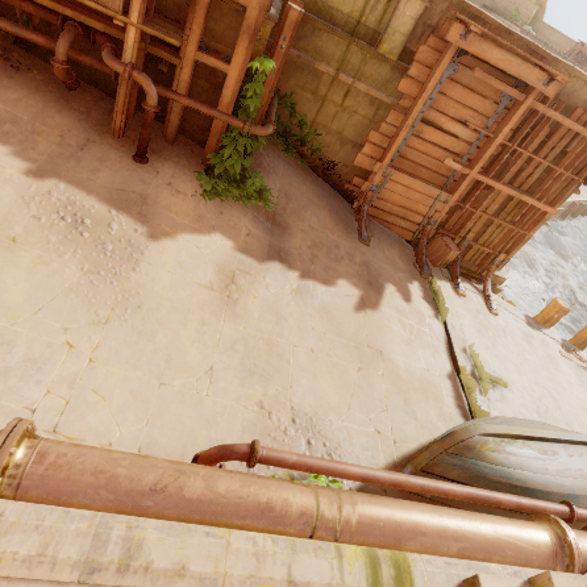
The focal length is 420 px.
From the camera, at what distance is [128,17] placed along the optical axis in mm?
5778

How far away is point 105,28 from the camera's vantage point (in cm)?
618

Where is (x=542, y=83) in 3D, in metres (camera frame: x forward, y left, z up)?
(7.84, -5.00, 4.21)

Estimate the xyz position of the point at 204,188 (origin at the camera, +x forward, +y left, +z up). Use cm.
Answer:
(744, 154, 187)

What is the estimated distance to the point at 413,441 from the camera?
6312mm

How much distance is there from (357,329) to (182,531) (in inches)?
202

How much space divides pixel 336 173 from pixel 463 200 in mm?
3357

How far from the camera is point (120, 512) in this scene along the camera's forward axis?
345 centimetres

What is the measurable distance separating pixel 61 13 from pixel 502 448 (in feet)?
29.0

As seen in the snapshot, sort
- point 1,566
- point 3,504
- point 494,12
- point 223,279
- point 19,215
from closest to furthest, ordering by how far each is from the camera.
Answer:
point 1,566, point 3,504, point 19,215, point 223,279, point 494,12

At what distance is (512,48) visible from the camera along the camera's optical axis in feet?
24.1

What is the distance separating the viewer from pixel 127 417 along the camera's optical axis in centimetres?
479

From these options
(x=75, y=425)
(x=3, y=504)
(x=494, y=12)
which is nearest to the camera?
(x=3, y=504)

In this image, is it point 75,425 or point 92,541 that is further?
point 75,425

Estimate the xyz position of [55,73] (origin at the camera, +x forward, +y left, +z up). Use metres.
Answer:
(6.31, 3.49, 3.29)

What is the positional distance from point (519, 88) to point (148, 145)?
7.55 metres

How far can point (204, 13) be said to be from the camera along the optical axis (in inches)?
236

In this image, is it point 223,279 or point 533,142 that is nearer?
point 223,279

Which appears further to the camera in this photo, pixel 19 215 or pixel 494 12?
pixel 494 12

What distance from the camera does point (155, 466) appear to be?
3650 mm

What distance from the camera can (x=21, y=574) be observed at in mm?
2364

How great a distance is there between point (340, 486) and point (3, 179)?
19.0 feet

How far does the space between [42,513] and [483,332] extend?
9490 millimetres
